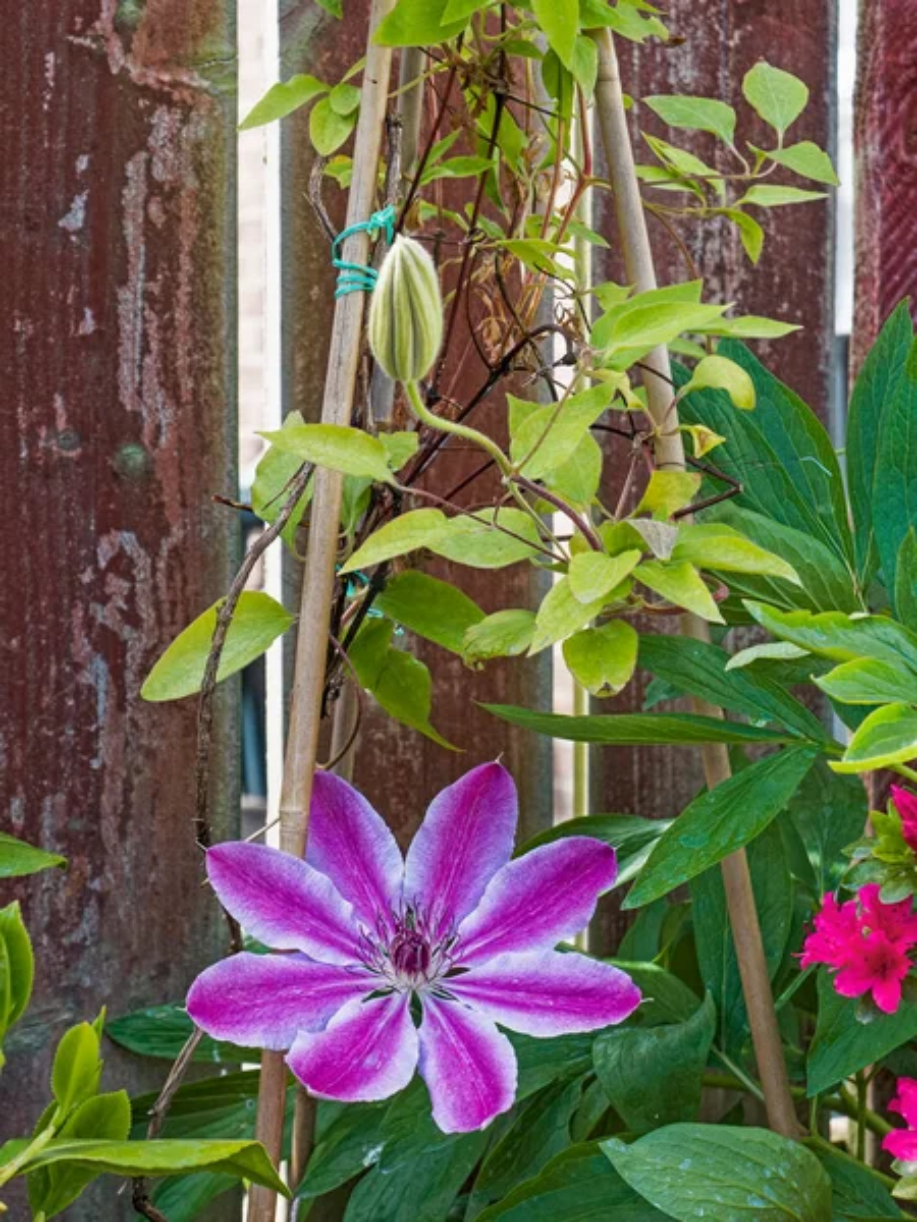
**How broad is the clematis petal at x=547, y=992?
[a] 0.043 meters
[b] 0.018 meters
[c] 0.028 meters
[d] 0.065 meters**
[c] 0.028 meters

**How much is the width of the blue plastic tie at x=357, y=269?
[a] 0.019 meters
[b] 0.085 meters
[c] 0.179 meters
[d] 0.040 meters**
[a] 0.019 meters

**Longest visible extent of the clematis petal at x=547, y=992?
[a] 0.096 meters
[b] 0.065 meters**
[b] 0.065 meters

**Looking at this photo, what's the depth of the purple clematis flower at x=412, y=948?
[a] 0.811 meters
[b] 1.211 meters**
[a] 0.811 meters

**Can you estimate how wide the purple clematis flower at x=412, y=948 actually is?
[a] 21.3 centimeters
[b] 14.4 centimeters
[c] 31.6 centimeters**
[b] 14.4 centimeters

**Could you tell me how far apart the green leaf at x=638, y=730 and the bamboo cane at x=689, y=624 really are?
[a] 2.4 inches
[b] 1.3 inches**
[a] 2.4 inches

